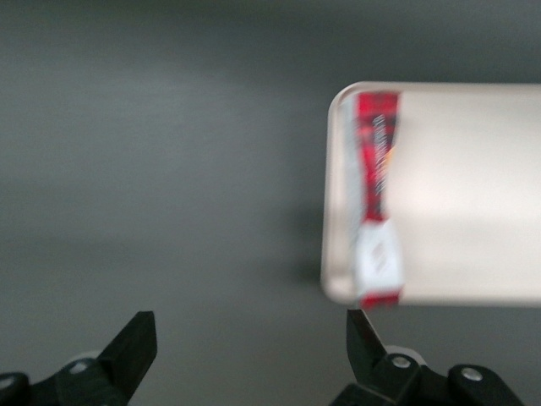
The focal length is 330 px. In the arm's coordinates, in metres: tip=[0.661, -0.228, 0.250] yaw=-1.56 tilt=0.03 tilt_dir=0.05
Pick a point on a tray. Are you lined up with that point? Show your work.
Tray: pixel (473, 185)
Where the gripper would land: (261, 225)
Gap right in the picture ≈ 0.245 m
Gap up in the picture ≈ 0.044 m
Picture right, in the arm's axes = (cos(yaw), sin(yaw)) = (cos(-1.56), sin(-1.56)) = (0.011, -1.000)
Picture up, in the arm's axes = (-sin(yaw), cos(yaw)) = (1.000, 0.011)
Move = gap right × picture right + gap up × picture up = 0.245 × (0.011, -1.000) + 0.044 × (1.000, 0.011) = (0.047, -0.245) m
Goal = tip + move = (0.661, -0.228) + (0.047, -0.245) = (0.708, -0.473) m
Distance to move = √(0.047² + (-0.245)²) = 0.249 m
Lined up (within 0.02 m)? 0.249 ≥ 0.02, so no
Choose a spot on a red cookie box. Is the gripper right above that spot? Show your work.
Red cookie box: pixel (377, 199)
Where the gripper would land: (261, 225)
Gap right in the picture ≈ 0.123 m
Gap up in the picture ≈ 0.034 m
Picture right, in the arm's axes = (cos(yaw), sin(yaw)) = (cos(-1.56), sin(-1.56)) = (0.011, -1.000)
Picture up, in the arm's axes = (-sin(yaw), cos(yaw)) = (1.000, 0.011)
Move = gap right × picture right + gap up × picture up = 0.123 × (0.011, -1.000) + 0.034 × (1.000, 0.011) = (0.035, -0.123) m
Goal = tip + move = (0.661, -0.228) + (0.035, -0.123) = (0.696, -0.351) m
Distance to move = √(0.035² + (-0.123)²) = 0.128 m
Lined up (within 0.02 m)? 0.128 ≥ 0.02, so no
